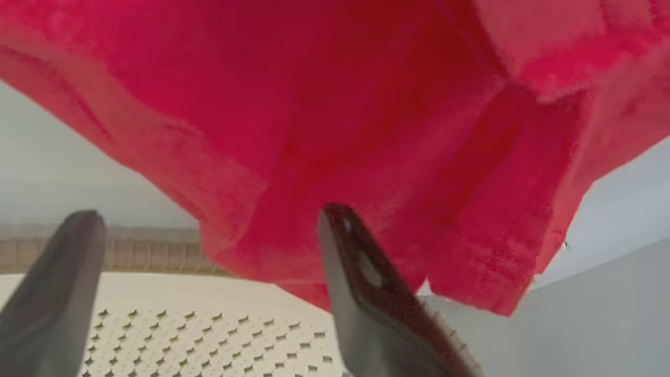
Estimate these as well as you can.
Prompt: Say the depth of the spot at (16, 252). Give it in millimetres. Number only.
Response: 179

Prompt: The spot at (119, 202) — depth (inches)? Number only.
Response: 7.3

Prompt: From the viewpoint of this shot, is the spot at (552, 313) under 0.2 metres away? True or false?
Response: false

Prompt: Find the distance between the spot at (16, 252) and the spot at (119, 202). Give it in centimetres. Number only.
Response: 4.0

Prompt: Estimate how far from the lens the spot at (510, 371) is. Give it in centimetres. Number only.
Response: 41.6

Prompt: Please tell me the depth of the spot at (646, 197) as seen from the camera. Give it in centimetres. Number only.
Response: 34.4

